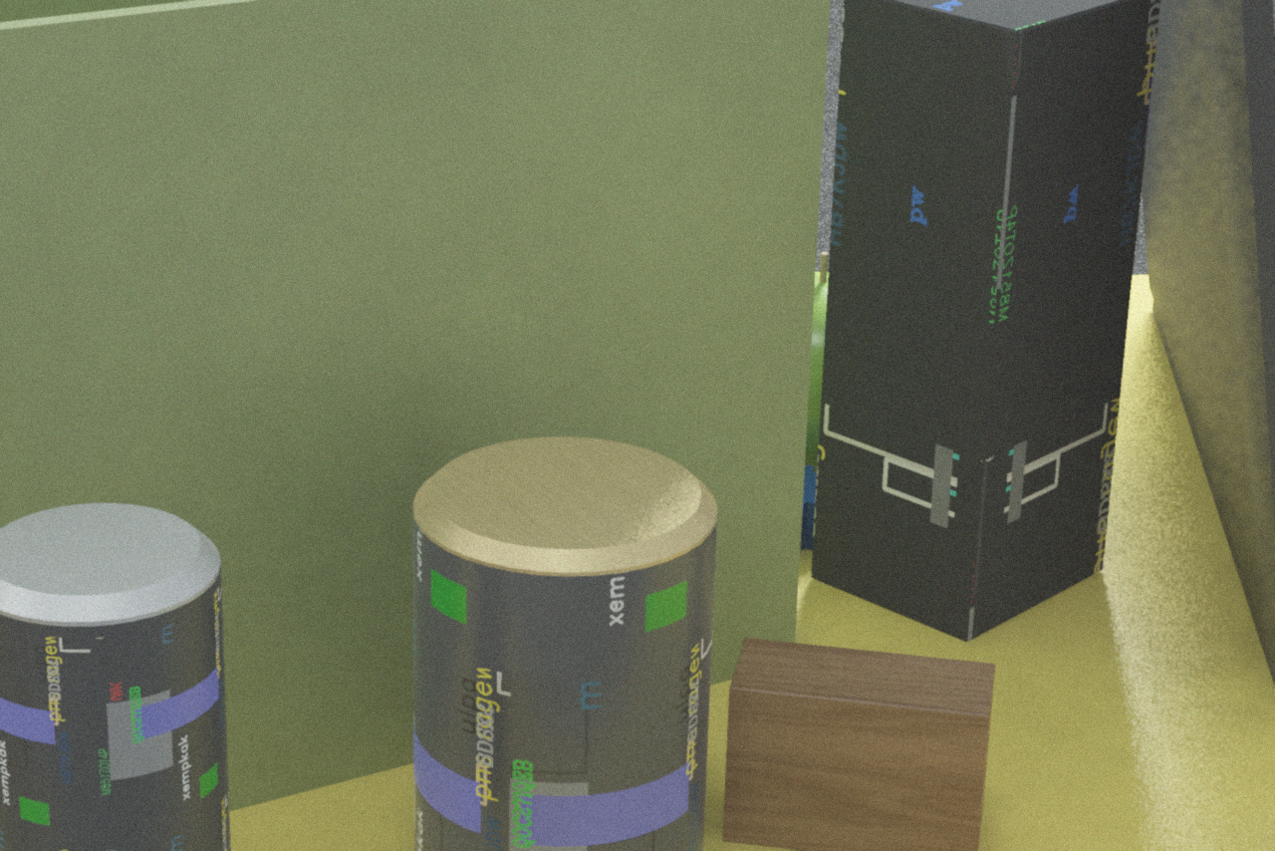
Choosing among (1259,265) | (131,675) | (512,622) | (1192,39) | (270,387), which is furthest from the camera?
(1192,39)

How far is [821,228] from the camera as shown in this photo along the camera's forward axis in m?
4.05

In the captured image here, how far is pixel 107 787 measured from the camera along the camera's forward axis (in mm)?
583

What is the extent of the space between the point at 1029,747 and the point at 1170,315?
29.2 centimetres

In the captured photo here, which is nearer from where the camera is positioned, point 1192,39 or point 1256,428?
point 1256,428

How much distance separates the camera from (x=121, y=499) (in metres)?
0.70

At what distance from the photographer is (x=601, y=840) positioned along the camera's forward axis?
67.9 centimetres

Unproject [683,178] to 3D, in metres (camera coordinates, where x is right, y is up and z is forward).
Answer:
(0.012, 0.066, 0.754)

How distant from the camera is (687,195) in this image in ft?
2.48

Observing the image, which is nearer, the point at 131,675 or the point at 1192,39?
the point at 131,675

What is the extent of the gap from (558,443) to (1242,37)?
8.26 inches

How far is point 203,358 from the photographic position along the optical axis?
2.290 feet

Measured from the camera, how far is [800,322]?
79.2cm

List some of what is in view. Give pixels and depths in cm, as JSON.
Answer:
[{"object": "block", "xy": [856, 749], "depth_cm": 72.5}]

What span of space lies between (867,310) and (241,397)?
0.715 feet

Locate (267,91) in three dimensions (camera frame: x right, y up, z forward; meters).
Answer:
(-0.090, 0.081, 0.681)

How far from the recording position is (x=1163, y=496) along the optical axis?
3.136 feet

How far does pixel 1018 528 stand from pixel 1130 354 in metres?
0.24
